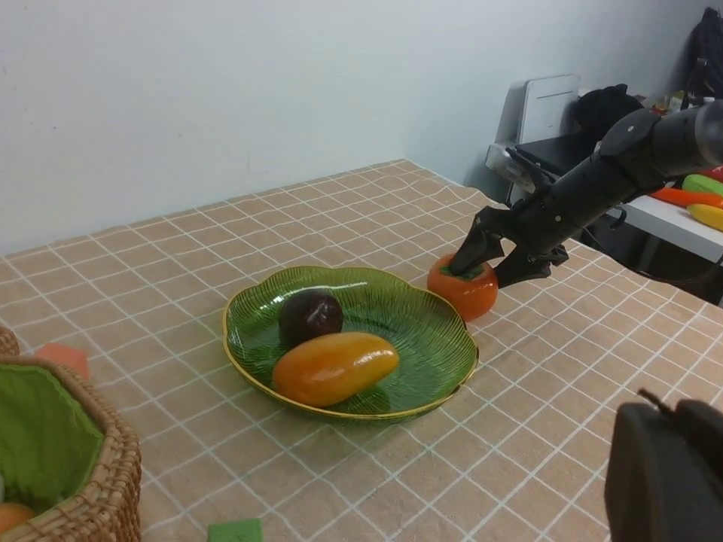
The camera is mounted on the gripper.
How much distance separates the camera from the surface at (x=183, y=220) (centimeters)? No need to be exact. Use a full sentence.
From the lens, the surface at (x=183, y=220) is about 91 centimeters away.
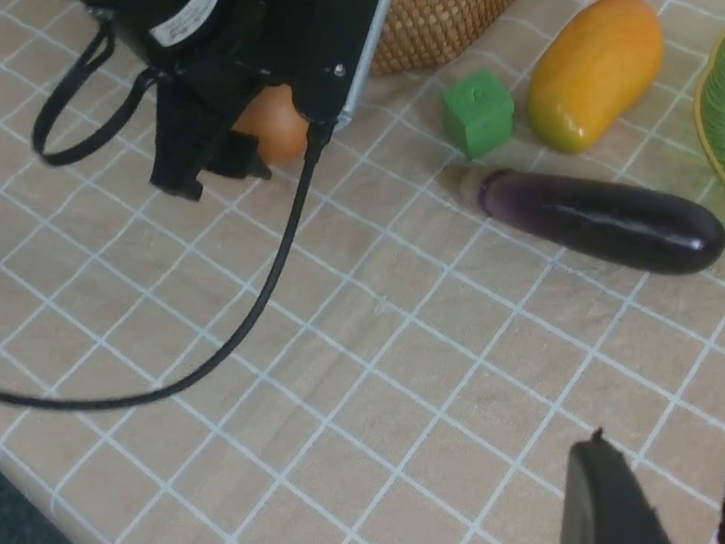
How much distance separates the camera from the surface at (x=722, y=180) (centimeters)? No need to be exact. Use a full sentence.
From the lens, the surface at (x=722, y=180) is about 48 centimeters away.
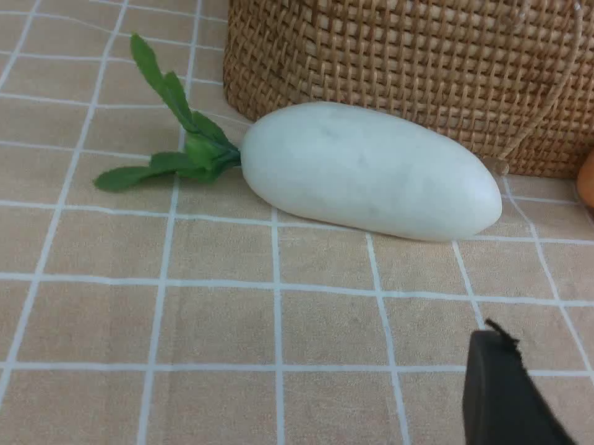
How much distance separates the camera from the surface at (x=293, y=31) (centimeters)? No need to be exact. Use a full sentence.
From the lens, the surface at (x=293, y=31) is about 27 centimeters away.
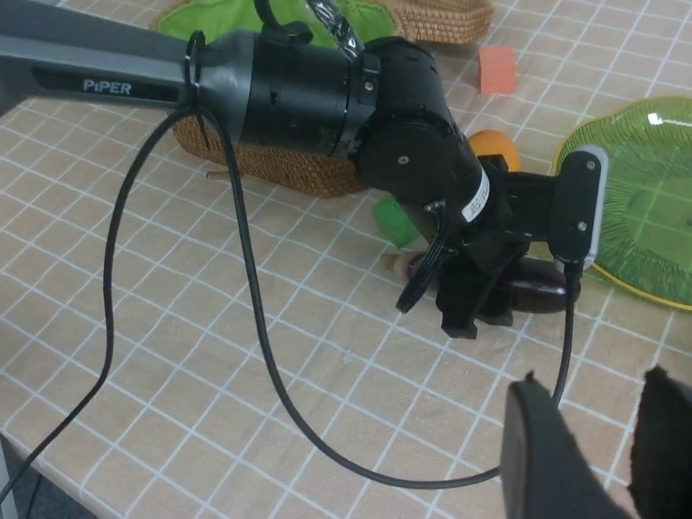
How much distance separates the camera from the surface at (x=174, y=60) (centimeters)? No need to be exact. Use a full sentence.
From the lens, the surface at (x=174, y=60) is about 33 centimeters away.
